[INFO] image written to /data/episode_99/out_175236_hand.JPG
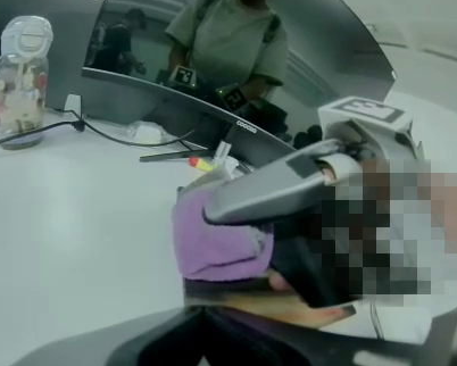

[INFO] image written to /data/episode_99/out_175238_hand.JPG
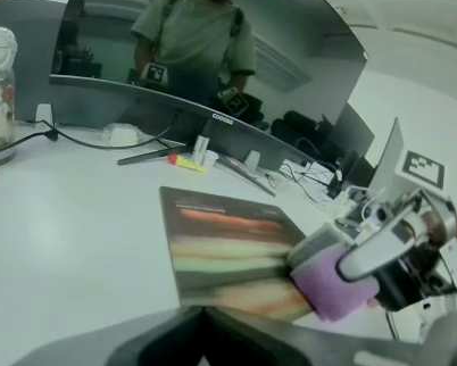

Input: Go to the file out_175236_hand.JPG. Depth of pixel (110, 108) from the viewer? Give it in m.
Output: 0.342 meters
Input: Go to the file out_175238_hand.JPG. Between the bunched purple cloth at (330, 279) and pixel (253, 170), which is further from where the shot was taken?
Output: Pixel (253, 170)
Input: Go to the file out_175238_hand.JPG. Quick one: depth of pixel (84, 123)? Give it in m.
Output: 0.318 meters
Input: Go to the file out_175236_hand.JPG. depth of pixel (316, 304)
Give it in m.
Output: 0.102 meters
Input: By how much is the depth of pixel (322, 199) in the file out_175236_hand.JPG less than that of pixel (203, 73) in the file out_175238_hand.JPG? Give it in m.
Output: 0.185 meters
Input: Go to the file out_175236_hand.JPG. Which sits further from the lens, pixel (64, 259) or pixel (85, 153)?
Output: Pixel (85, 153)
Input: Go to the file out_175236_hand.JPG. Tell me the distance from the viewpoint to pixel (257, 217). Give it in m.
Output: 0.104 meters
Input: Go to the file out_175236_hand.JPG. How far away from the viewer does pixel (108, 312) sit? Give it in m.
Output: 0.067 meters
